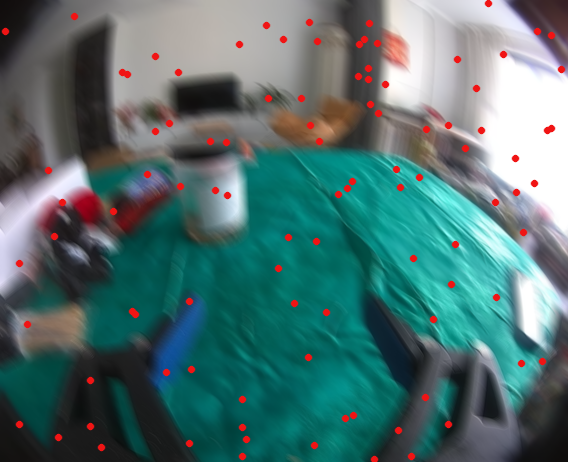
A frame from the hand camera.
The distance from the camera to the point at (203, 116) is 2.24 metres.
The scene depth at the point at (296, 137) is 1.66 metres.
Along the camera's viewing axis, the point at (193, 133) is 2.21 metres out.
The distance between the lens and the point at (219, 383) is 0.12 metres.
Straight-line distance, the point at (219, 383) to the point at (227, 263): 0.12 metres.
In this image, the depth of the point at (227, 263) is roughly 0.22 metres.
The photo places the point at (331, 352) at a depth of 0.14 metres.
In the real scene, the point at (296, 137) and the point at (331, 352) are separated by 1.76 metres, point to point.
